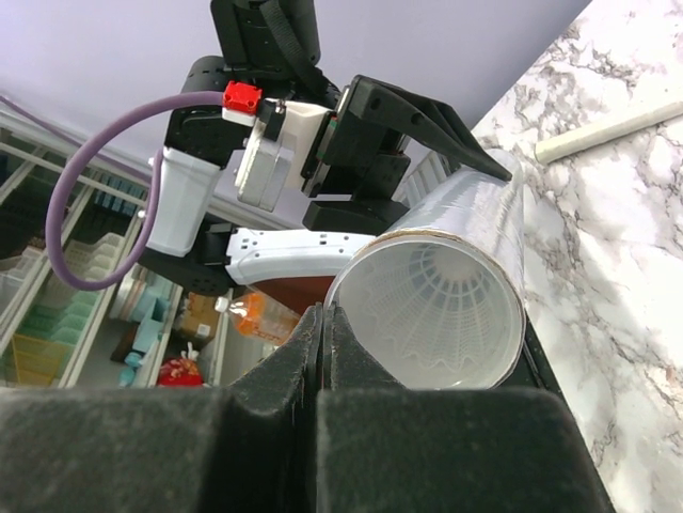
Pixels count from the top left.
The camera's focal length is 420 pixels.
[INFO] the white shuttlecock at (444, 305)-the white racket handle at (608, 131) closer to camera: The white shuttlecock
[INFO] camera range to pixel (139, 329): 2178 millimetres
[INFO] farther of pixel (539, 110) and pixel (299, 46): Pixel (539, 110)
